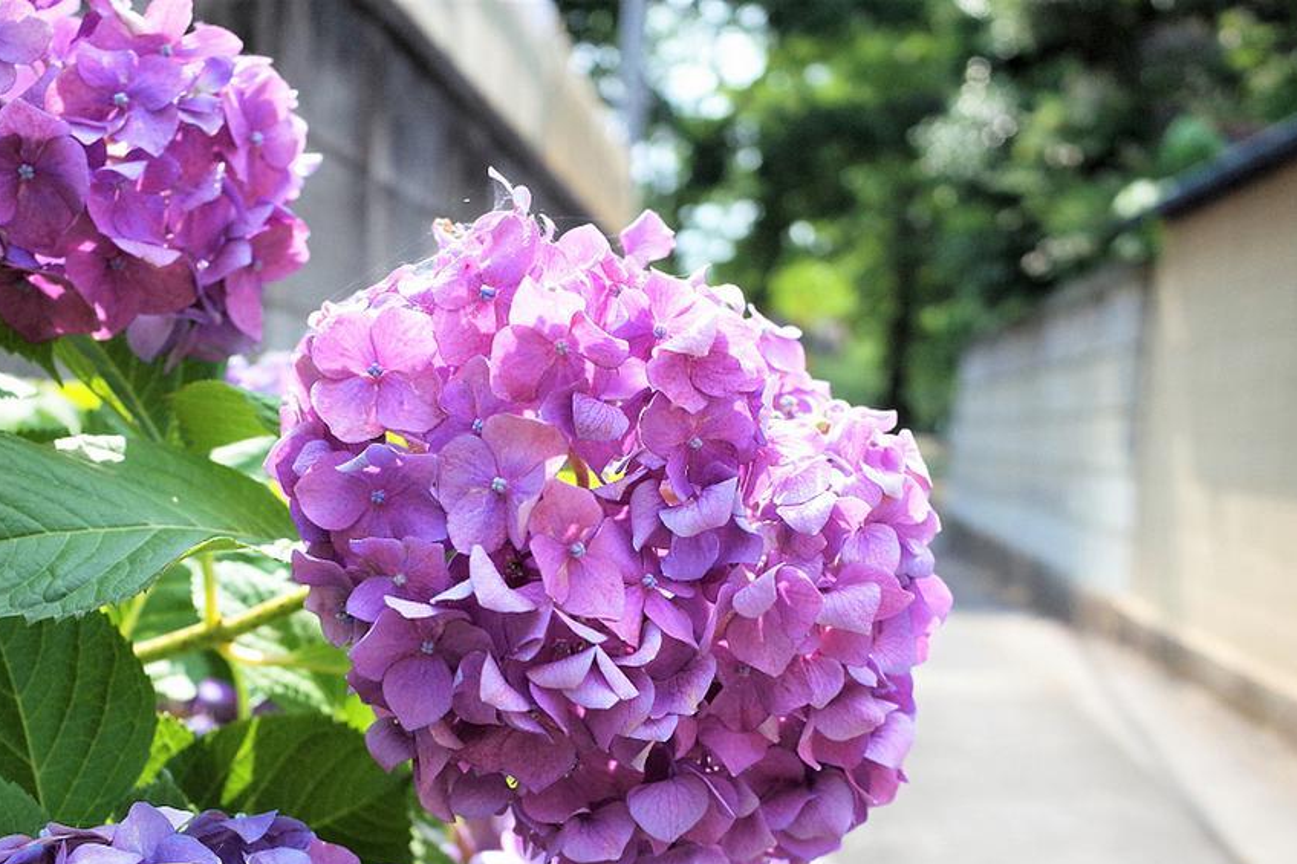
**Not the length, the width: how wide is the hydrangea floret at 609,560, in cm? Roughly is fine.**
about 18 cm

